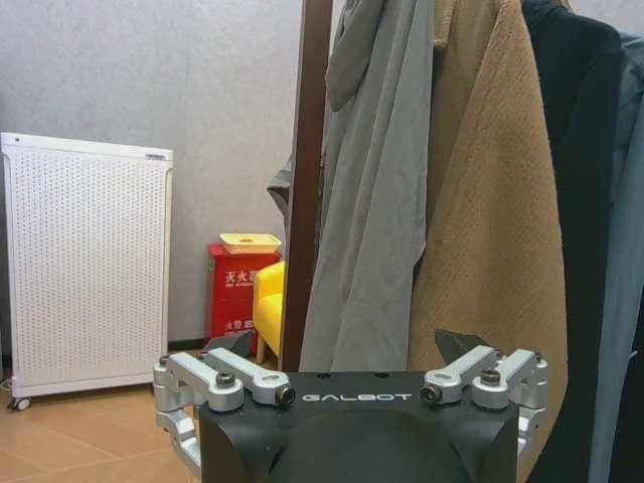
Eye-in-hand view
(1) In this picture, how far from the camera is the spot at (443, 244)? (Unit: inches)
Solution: It's about 14.9 inches away.
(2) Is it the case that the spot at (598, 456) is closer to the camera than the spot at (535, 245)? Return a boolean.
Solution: False
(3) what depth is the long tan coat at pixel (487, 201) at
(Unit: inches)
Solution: Depth: 14.4 inches.
